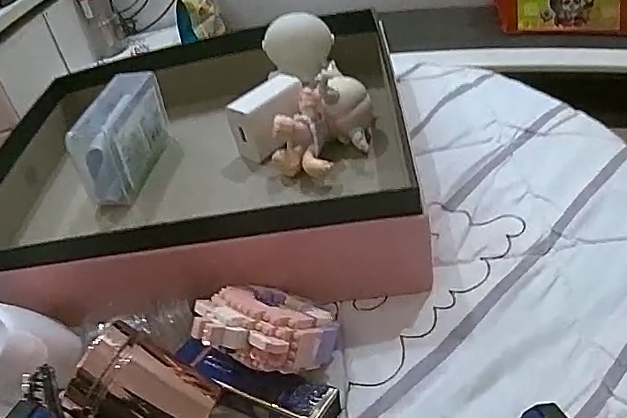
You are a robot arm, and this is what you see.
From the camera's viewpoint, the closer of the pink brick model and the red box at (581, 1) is the pink brick model.
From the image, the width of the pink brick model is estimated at 2 inches.
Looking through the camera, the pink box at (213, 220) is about 9 inches away.
